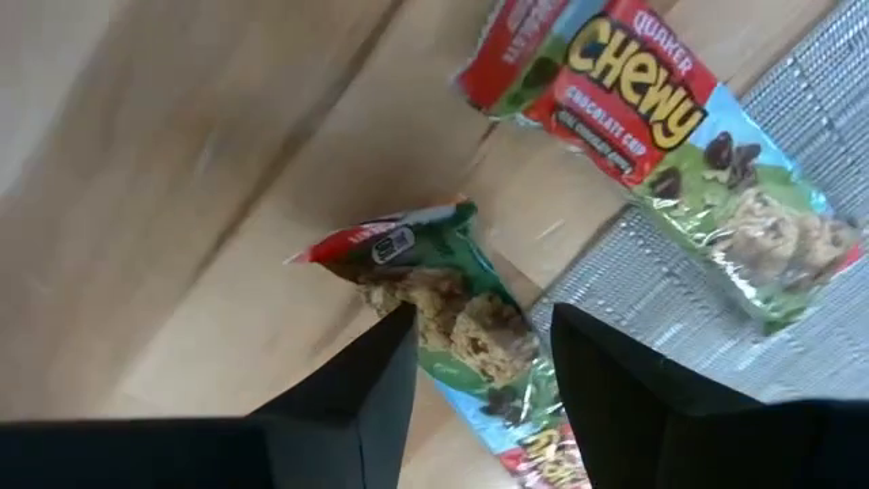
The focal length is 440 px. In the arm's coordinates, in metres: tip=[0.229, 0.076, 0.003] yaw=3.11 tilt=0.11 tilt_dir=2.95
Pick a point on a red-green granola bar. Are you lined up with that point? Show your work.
Red-green granola bar: at (455, 319)
Going straight down, the gripper lands at: (482, 310)
Error right in the image ≈ -0.006 m
Error up in the image ≈ -0.002 m
Image right, in the arm's axes = (cos(yaw), sin(yaw)) = (cos(3.11), sin(3.11)) = (-1.000, 0.032)
Image up, in the arm's axes = (-sin(yaw), cos(yaw)) = (-0.032, -1.000)
Move = error right × image right + error up × image up = -0.006 × (-1.000, 0.032) + (-0.002) × (-0.032, -1.000) = (0.006, 0.002) m
New position = tip + move = (0.229, 0.076) + (0.006, 0.002) = (0.235, 0.078) m
Distance to move = √(0.006² + 0.002²) = 0.006 m
Lined up (within 0.02 m)? 0.006 < 0.02, so yes
